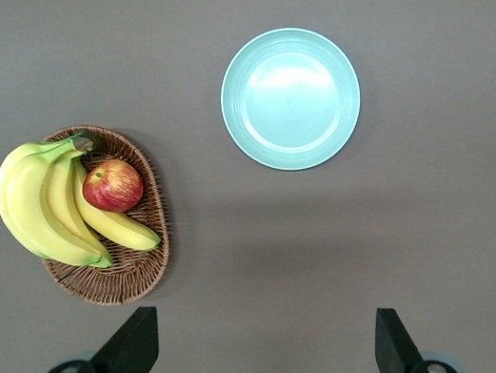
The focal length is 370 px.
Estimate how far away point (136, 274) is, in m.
0.577
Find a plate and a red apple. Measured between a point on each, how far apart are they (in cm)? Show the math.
Plate: pixel (291, 91), depth ~ 53.9 cm
Red apple: pixel (113, 186), depth ~ 49.9 cm
Offset across the image ~ 27.8 cm
Depth offset = 53.9 - 49.9 = 4.0 cm
Total distance = sqrt(offset across the image**2 + depth offset**2) = sqrt(27.8**2 + 4.0**2) = 28.1 cm
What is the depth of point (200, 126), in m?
0.555
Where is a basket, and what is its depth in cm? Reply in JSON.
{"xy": [137, 271], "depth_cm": 57.8}
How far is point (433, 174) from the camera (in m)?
0.553
